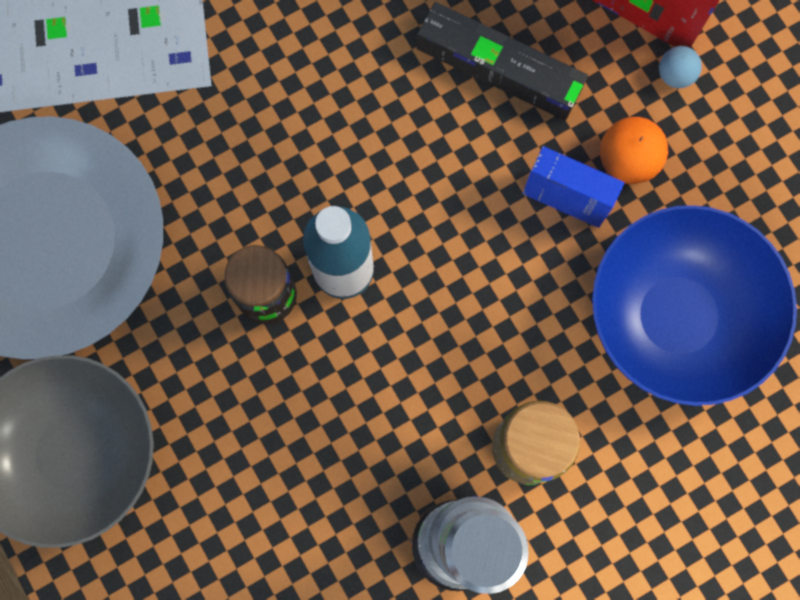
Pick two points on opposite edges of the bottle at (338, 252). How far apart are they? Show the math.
Physical size ≈ 5.9 cm
Opposite edges: (309, 262), (370, 242)
Apparent size = √((370 − 309)² + (262 − 242)²) = 64 px
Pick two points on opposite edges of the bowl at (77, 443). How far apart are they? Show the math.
Physical size ≈ 17.7 cm
Opposite edges: (77, 356), (77, 544)
Apparent size = 544 − 356 = 188 px
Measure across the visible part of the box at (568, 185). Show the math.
Physical size ≈ 8.4 cm
Opposite edges: (532, 170), (613, 205)
Apparent size = √((613 − 532)² + (205 − 170)²) = 88 px
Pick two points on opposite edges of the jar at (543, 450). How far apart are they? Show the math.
Physical size ≈ 7.0 cm
Opposite edges: (508, 415), (564, 472)
Apparent size = √((564 − 508)² + (472 − 415)²) = 80 px
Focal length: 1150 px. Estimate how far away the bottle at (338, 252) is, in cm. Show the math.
Distance = focal length × physical size / apparent size = 1150 × 5.9 / 64 = 106.0 cm
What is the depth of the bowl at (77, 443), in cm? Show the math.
Distance = focal length × physical size / apparent size = 1150 × 17.7 / 188 = 108.3 cm
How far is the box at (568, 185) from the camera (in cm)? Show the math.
Distance = focal length × physical size / apparent size = 1150 × 8.4 / 88 = 109.8 cm
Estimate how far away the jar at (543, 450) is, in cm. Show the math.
Distance = focal length × physical size / apparent size = 1150 × 7.0 / 80 = 100.6 cm
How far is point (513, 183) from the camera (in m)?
1.191
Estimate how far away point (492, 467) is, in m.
1.135
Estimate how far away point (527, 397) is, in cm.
114.9
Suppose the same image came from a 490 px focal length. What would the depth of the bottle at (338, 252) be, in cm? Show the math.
Distance = focal length × physical size / apparent size = 490 × 5.9 / 64 = 45.2 cm
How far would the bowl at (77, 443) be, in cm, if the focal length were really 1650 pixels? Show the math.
Distance = focal length × physical size / apparent size = 1650 × 17.7 / 188 = 155.3 cm
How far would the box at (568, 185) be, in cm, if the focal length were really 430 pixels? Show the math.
Distance = focal length × physical size / apparent size = 430 × 8.4 / 88 = 41.0 cm
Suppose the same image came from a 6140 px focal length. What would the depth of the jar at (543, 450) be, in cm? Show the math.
Distance = focal length × physical size / apparent size = 6140 × 7.0 / 80 = 537.2 cm
